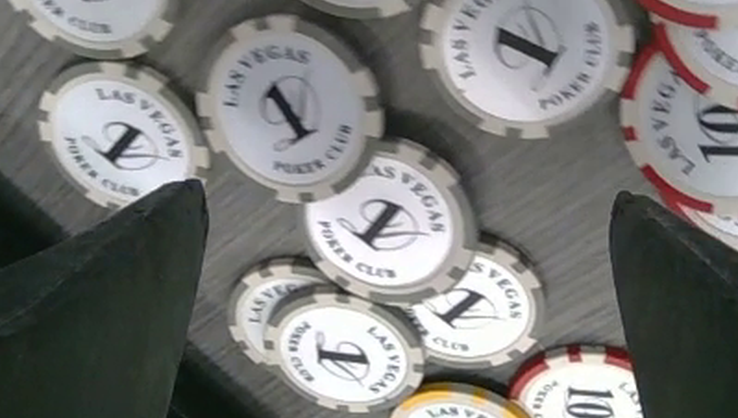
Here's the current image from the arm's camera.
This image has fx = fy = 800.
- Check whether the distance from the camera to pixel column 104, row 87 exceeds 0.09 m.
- Yep.
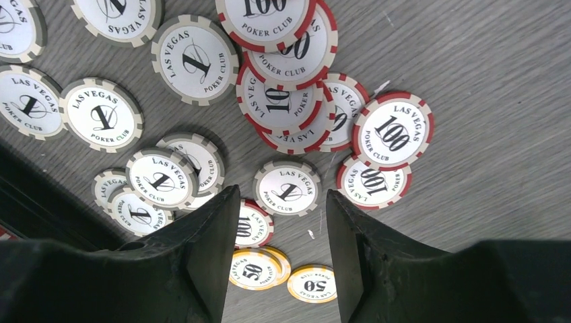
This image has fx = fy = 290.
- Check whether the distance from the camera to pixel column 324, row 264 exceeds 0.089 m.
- Yep.
